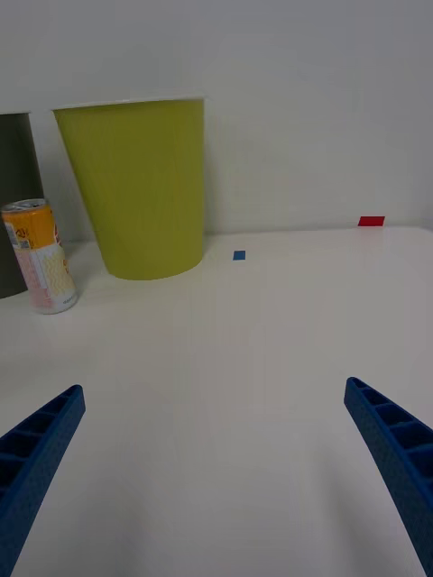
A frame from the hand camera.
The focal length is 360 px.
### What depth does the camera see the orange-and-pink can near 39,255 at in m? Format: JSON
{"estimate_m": 0.409}

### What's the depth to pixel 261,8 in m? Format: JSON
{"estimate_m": 0.498}

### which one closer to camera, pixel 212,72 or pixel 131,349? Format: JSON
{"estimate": "pixel 131,349"}

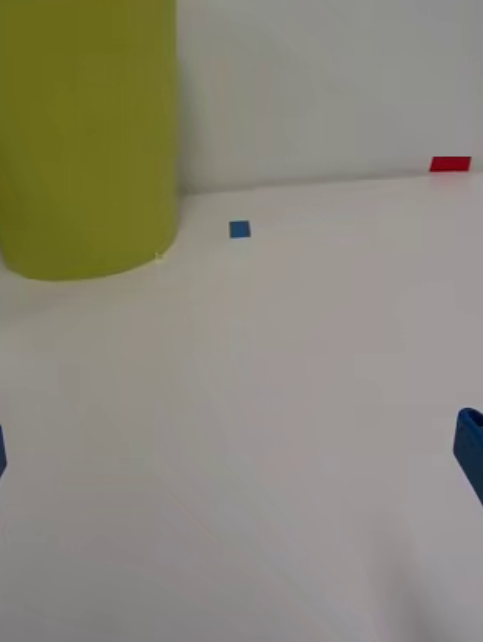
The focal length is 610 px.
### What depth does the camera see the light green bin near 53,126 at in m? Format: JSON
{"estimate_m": 0.411}

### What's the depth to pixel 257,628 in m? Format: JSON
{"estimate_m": 0.241}

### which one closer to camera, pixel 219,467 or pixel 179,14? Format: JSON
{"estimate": "pixel 219,467"}

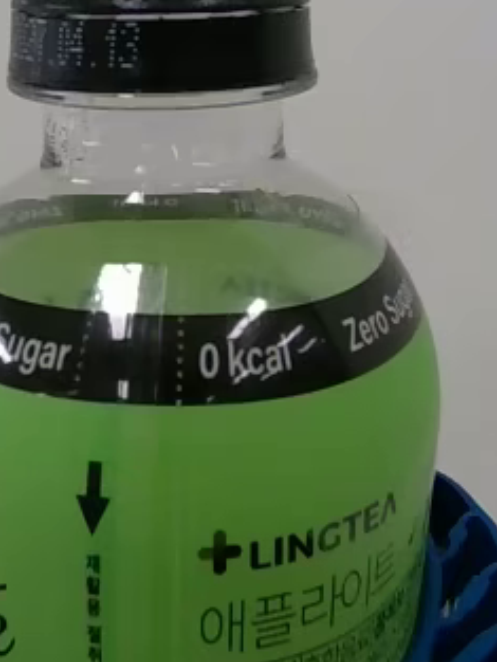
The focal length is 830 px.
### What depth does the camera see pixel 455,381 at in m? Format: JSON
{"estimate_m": 0.252}

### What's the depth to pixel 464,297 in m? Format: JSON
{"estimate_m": 0.243}

